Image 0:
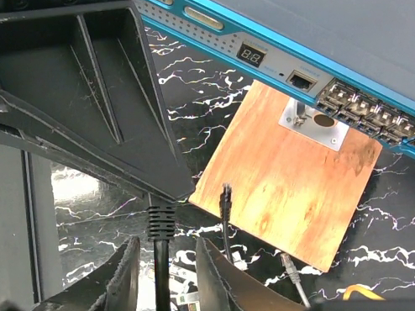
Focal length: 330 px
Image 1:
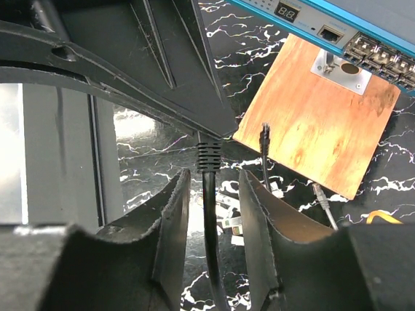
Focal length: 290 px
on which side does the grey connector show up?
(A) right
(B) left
(A) right
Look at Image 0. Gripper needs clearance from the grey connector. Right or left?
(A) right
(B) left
(B) left
